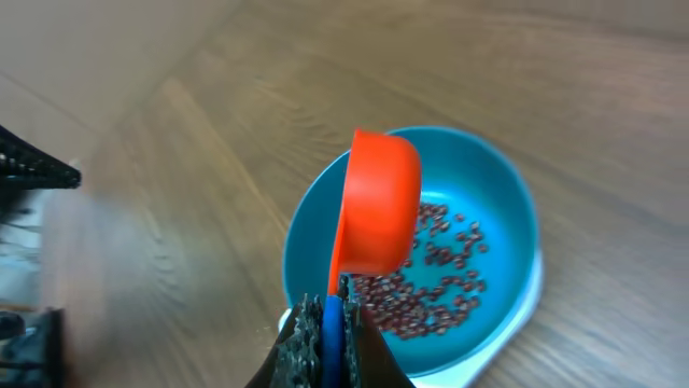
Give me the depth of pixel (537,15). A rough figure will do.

39 centimeters

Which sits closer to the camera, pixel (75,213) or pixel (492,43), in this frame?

pixel (492,43)

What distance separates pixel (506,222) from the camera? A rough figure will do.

24 centimeters

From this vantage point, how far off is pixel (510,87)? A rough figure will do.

36 centimeters

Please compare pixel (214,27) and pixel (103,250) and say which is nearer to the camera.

pixel (103,250)

